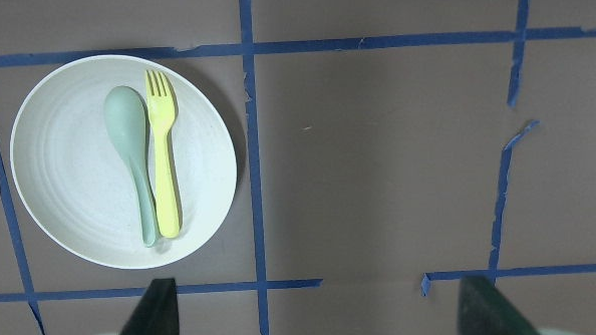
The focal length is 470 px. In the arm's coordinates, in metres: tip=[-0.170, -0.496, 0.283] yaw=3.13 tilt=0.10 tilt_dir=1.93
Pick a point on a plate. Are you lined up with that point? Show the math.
Plate: pixel (75, 188)
Spot straight below the gripper: (290, 124)
Offset right in the image ~ -0.205 m
Offset up in the image ~ -0.055 m
Image right, in the arm's axes = (cos(yaw), sin(yaw)) = (cos(3.13), sin(3.13)) = (-1.000, 0.012)
Image up, in the arm's axes = (-sin(yaw), cos(yaw)) = (-0.012, -1.000)
Move = offset right * image right + offset up * image up = -0.205 * (-1.000, 0.012) + (-0.055) * (-0.012, -1.000) = (0.206, 0.053) m
New position = tip + move = (-0.170, -0.496) + (0.206, 0.053) = (0.036, -0.443) m
Distance to move = sqrt(0.206**2 + 0.053**2) = 0.213 m
Lined up (within 0.02 m)? 0.213 >= 0.02, so no
